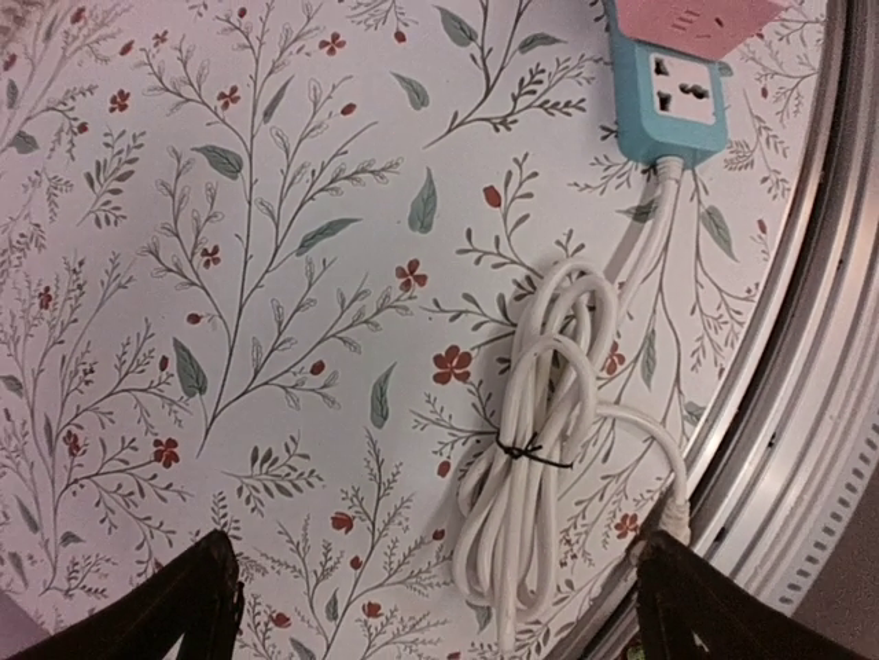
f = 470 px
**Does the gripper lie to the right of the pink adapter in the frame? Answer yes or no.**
no

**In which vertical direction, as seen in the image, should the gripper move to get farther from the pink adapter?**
down

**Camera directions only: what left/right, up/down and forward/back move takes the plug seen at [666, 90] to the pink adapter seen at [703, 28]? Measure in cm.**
right: 1.0 cm, then up: 2.1 cm, then back: 2.8 cm

